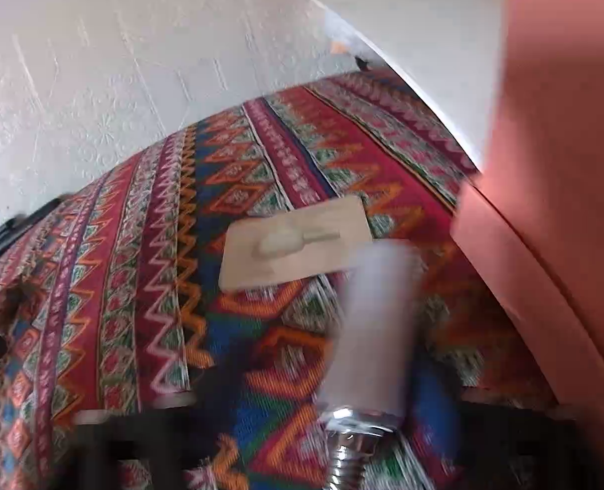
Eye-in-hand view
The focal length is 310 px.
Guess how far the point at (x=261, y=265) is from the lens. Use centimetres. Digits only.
16.3

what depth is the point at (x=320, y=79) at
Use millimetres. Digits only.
363

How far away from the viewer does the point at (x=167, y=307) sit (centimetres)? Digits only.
15.9

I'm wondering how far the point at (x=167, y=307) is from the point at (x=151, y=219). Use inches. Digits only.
4.0

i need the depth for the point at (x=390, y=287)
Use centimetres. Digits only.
12.9

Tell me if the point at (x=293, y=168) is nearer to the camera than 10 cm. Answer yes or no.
No

